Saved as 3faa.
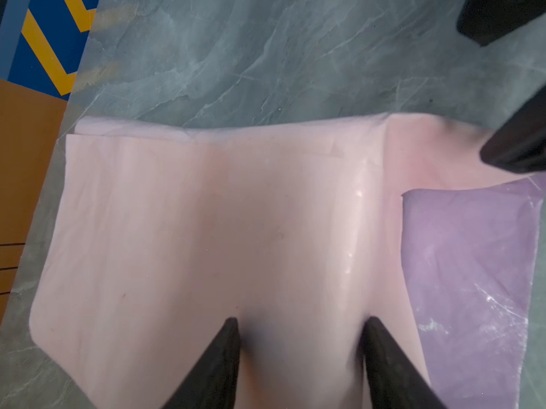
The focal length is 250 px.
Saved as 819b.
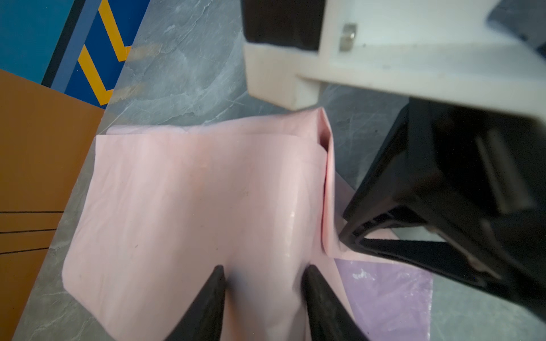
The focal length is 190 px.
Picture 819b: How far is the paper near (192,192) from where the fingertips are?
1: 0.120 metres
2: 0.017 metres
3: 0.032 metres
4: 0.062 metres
4: 0.062 metres

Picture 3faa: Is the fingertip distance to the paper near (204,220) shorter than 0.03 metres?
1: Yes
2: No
2: No

